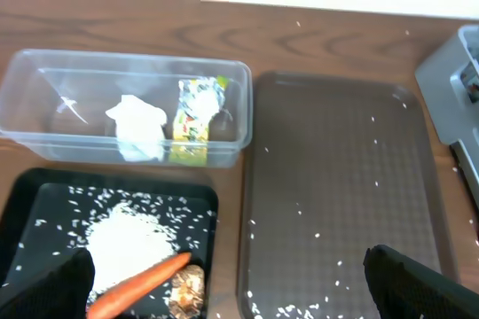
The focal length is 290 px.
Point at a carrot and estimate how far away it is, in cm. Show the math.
Position in the image: (145, 276)
Edges: (132, 277), (145, 295)
Span in pixels = √((145 − 132)² + (295 − 277)²) = 22 px
True span ≈ 2.8 cm
Depth = focal length × true span ÷ span in pixels = 290 × 2.8 ÷ 22 = 36.9 cm
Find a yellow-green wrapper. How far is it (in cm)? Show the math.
Position in the image: (195, 120)
Edges: (191, 165), (204, 78)
Span in pixels = √((204 − 191)² + (165 − 78)²) = 88 px
True span ≈ 12.4 cm
Depth = focal length × true span ÷ span in pixels = 290 × 12.4 ÷ 88 = 40.9 cm
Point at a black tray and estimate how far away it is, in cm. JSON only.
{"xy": [25, 221], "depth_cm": 38.4}
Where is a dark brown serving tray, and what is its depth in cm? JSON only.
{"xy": [345, 177], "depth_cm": 44.5}
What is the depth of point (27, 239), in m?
0.38
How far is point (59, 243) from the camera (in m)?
0.38
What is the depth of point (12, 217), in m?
0.37
